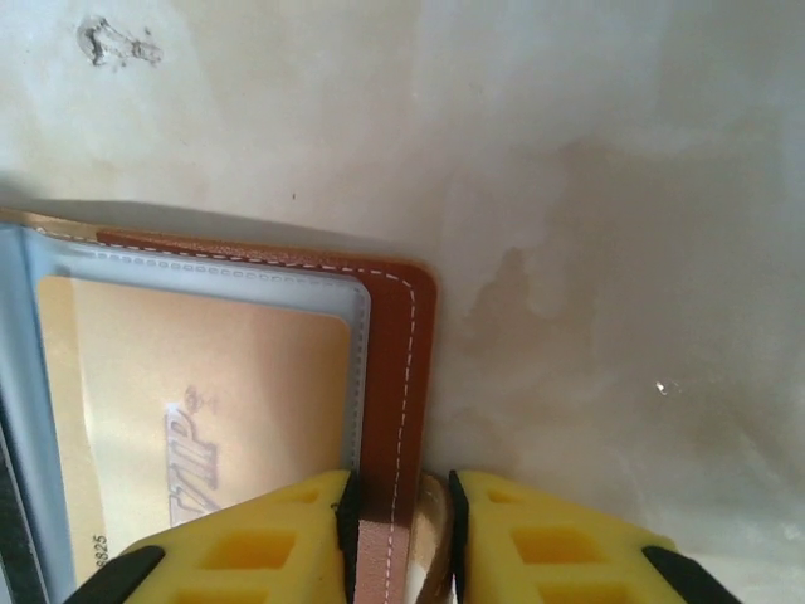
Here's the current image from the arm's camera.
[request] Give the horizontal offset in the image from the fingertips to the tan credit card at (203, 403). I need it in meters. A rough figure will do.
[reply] Close to 0.04 meters to the left.
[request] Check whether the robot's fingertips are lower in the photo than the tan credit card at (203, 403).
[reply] Yes.
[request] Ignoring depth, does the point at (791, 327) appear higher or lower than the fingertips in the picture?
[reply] In the picture, the point at (791, 327) appears higher than the fingertips.
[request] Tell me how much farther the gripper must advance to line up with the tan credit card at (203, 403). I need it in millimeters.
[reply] 6 millimeters forward.
